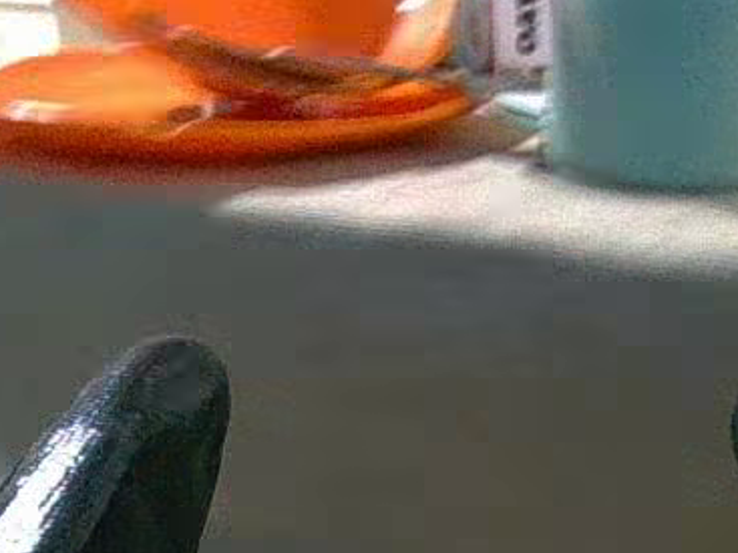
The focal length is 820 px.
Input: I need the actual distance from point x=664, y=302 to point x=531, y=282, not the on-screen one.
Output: Roughly 0.036 metres.
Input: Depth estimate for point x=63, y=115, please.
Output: Roughly 0.291 metres.
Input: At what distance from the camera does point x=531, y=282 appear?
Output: Roughly 0.223 metres.
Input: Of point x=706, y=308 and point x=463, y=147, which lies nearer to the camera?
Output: Point x=706, y=308.
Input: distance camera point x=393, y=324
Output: Roughly 0.246 metres.
